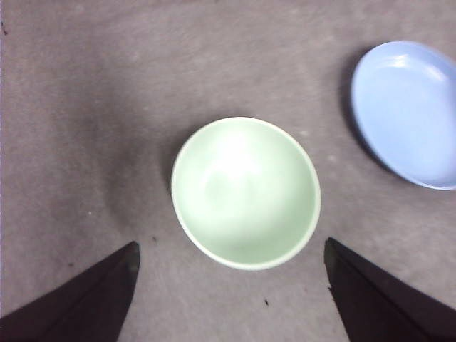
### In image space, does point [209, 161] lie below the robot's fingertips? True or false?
False

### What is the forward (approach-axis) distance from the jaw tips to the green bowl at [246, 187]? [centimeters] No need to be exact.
Around 21 cm

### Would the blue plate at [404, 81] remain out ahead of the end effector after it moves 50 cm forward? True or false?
False

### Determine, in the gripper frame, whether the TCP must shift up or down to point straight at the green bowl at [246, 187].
Down

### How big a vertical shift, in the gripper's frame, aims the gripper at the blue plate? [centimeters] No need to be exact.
Up by 3 cm

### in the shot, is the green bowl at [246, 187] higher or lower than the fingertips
Higher

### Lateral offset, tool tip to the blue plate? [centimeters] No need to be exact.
Right by 23 cm

